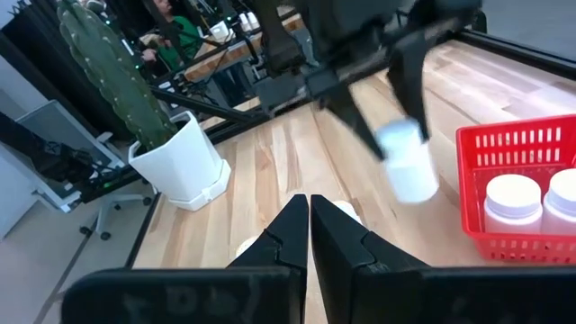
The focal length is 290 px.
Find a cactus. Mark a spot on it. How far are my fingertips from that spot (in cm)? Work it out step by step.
Where the fingertips would meet: pixel (315, 210), depth ≈ 10.9 cm
Cactus: pixel (99, 52), depth ≈ 40.5 cm
Forward = object depth − fingertip depth = 40.5 − 10.9 = 29.6 cm
Right of the fingertips ≈ -27.2 cm
Down from the fingertips ≈ -16.8 cm
Distance = √(forward² + right² + down²) = √(29.6² + (-27.2)² + (-16.8)²) = 43.6 cm
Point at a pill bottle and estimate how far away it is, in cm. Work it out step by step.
Location: (513, 206)
Edge pixels: (513, 174), (513, 232)
Apparent size = 232 − 174 = 58 px
Real size ≈ 4.9 cm
Depth = focal length × real size ÷ apparent size = 290 × 4.9 ÷ 58 = 24.5 cm
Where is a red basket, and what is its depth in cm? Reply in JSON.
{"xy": [526, 148], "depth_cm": 31.9}
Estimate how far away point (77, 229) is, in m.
2.668
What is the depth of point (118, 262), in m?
2.013
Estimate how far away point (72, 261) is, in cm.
227.1
